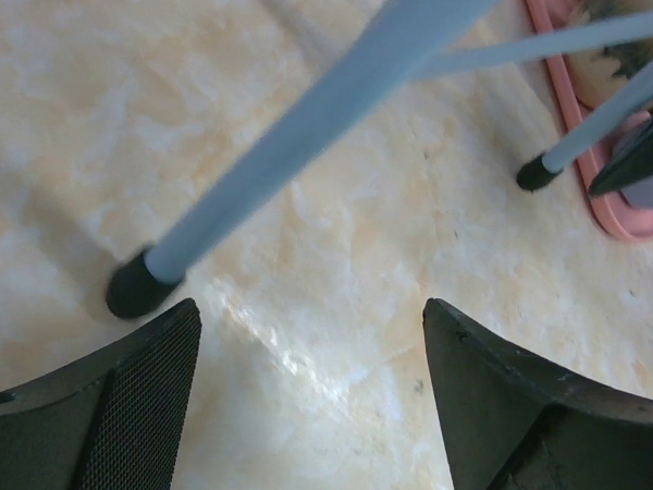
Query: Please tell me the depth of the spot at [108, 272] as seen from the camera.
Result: 15.9 cm.
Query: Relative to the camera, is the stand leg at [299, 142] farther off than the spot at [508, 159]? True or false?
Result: False.
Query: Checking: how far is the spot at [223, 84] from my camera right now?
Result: 20.4 cm.
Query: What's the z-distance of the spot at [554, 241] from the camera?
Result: 31.1 cm.
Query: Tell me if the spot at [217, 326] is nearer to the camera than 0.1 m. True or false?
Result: False.
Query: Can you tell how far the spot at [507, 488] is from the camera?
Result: 8.7 cm.
